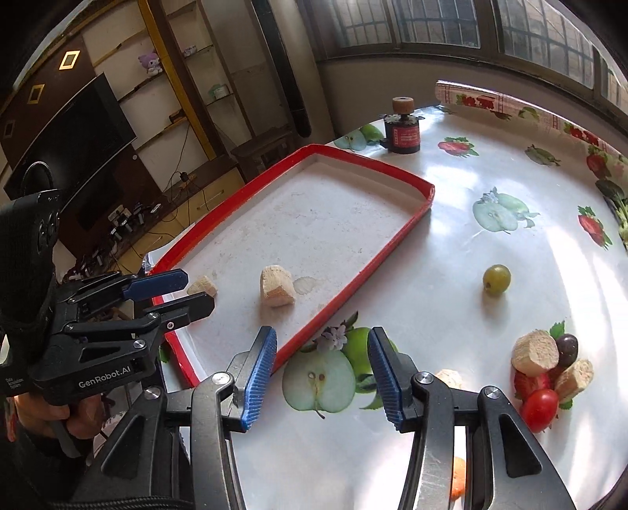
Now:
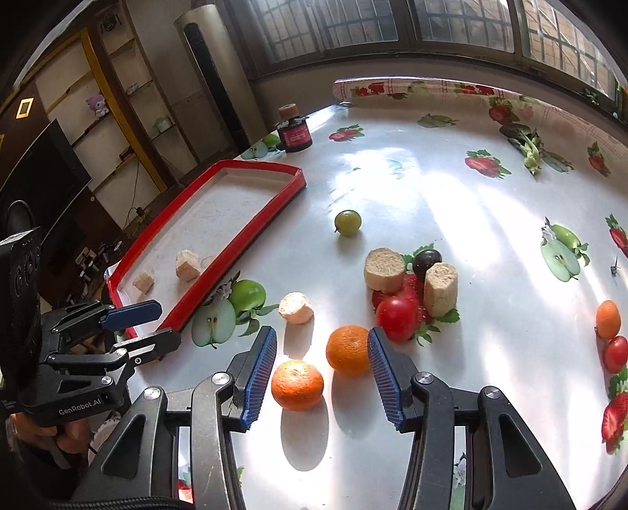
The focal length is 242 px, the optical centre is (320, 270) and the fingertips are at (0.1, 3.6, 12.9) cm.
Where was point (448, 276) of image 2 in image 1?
[588, 374]
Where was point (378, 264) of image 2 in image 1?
[538, 350]
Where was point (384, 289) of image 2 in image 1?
[531, 374]
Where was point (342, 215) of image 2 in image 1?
[494, 271]
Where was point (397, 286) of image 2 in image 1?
[541, 373]
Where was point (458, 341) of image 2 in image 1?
[567, 427]
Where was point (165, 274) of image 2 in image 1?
[236, 287]
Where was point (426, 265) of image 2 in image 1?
[567, 354]
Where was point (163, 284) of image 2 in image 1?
[233, 301]
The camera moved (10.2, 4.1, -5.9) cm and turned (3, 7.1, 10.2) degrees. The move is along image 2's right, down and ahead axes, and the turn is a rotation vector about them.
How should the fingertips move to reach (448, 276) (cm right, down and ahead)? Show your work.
Same point in image 1: (588, 374)
Lens distortion: too large to triangulate
Depth by eye: about 15.3 cm
Right of the camera: about 9.0 cm
Down from the camera: about 0.4 cm
From the fingertips = (right, down, depth) - fingertips = (9.0, 0.4, 15.3) - (0.1, 3.6, 12.9) = (8.9, -3.2, 2.4) cm
Between the fingers? no
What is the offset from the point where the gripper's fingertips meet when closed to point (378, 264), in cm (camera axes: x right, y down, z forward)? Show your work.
Same point in image 1: (538, 350)
Lens distortion: too large to triangulate
Depth by eye: about 18.5 cm
Right of the camera = (x - centre x) * depth / focal length = (378 - 320) * 18.5 / 242 = 4.4 cm
Down from the camera = (y - centre y) * depth / focal length = (264 - 270) * 18.5 / 242 = -0.5 cm
From the fingertips = (right, down, depth) - fingertips = (4.4, -0.5, 18.5) - (0.1, 3.6, 12.9) = (4.3, -4.1, 5.6) cm
Between the fingers? no
